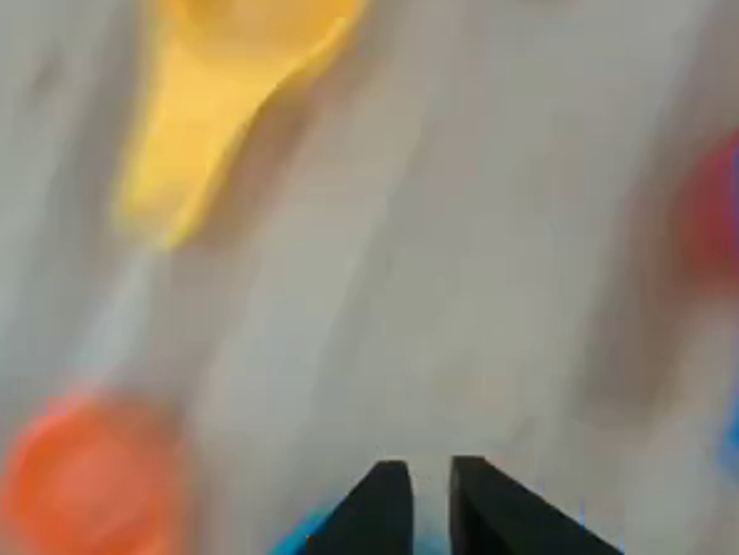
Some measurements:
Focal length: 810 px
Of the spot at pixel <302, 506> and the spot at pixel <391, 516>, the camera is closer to the spot at pixel <391, 516>.
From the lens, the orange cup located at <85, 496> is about 29.8cm away.
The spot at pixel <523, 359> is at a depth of 31.9cm.
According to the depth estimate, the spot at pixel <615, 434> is 31.8cm from the camera.
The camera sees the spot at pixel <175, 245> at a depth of 31.3cm.
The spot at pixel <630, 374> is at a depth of 32.1cm.
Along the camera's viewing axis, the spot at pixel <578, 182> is 32.9cm out.
